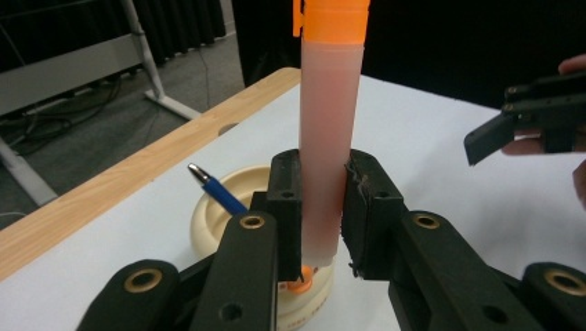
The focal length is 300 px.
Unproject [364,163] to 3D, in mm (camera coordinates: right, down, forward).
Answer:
(22, -1, 92)

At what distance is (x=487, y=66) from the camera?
33.82 inches

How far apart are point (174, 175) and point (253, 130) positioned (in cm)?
13.0

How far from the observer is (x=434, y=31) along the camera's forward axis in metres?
0.90

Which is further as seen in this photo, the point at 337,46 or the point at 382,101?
the point at 382,101

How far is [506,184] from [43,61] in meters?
1.71

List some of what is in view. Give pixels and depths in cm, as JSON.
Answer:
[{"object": "orange marker", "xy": [331, 130], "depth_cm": 8.5}, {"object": "blue pen", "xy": [214, 189], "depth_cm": 20.2}]

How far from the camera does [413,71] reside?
3.281 ft

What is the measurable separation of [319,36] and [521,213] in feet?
1.13

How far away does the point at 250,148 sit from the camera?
0.41m

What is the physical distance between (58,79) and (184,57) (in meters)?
1.08

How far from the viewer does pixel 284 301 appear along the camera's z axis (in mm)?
195

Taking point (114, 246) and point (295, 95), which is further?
point (295, 95)

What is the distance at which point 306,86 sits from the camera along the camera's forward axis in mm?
82

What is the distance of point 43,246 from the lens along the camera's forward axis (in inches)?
12.81

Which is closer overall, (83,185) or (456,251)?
(456,251)

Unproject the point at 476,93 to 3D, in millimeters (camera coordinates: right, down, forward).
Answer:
(558, -223, 909)

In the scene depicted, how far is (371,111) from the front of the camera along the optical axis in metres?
0.47
